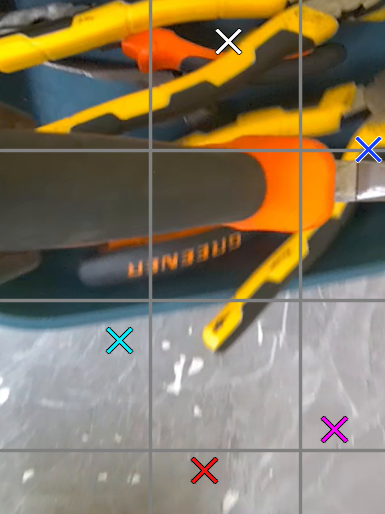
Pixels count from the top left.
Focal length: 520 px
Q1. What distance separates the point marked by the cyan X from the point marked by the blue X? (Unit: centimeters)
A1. about 16.5 cm

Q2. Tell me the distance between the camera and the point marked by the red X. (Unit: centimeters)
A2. about 34.3 cm

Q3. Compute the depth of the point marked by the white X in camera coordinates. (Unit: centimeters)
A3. about 23.1 cm

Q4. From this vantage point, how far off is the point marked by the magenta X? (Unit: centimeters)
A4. about 33.5 cm

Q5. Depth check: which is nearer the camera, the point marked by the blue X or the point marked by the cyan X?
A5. the point marked by the blue X

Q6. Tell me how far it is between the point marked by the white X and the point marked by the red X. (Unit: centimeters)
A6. about 25.3 cm

